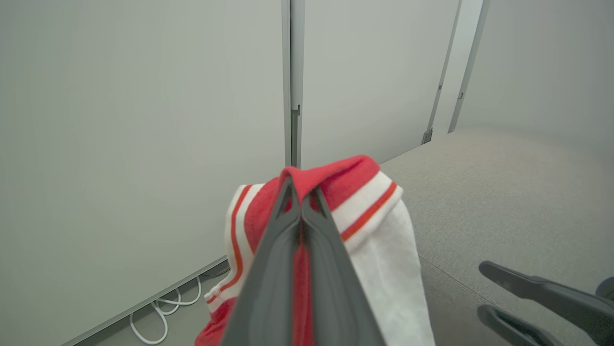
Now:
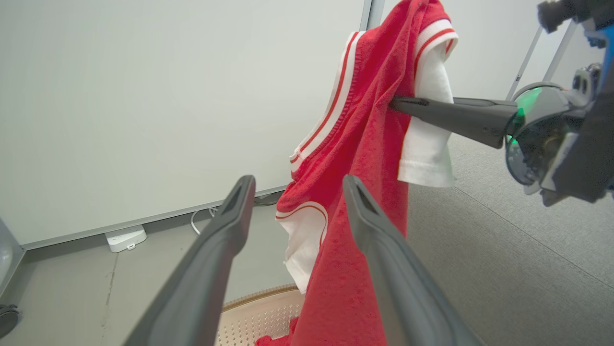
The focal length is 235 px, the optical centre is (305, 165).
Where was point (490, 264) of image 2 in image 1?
[454, 331]
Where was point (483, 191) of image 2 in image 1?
[433, 249]
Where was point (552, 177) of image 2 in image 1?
moved
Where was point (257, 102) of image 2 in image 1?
[180, 177]
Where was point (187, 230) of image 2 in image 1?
[126, 336]
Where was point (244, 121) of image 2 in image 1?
[169, 201]
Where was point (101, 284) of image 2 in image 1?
out of view
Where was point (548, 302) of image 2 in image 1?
out of view
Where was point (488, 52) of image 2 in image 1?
[410, 71]
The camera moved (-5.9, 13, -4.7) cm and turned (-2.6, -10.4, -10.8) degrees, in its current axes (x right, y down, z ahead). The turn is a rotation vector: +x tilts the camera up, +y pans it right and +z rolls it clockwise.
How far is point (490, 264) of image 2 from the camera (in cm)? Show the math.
In image 1: (454, 331)
Lens distortion: too large to triangulate
Depth ≈ 37.3 cm
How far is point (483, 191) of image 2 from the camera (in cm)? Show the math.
In image 1: (433, 249)
Lens distortion: small
Corrected for the turn = (433, 249) rotated by (2.6, 10.4, 10.8) degrees = (472, 275)
Shift in y = 275 − 191 = 84 px
Pixels from centre = 275 − 165 = 110 px
Depth = (focal length × move down − pixels from centre × move ahead) ÷ shift = (235 × 13 − 110 × (-4.7)) ÷ 84 = (3055 − (-517)) ÷ 84 = 3572 ÷ 84 = 42.5 cm
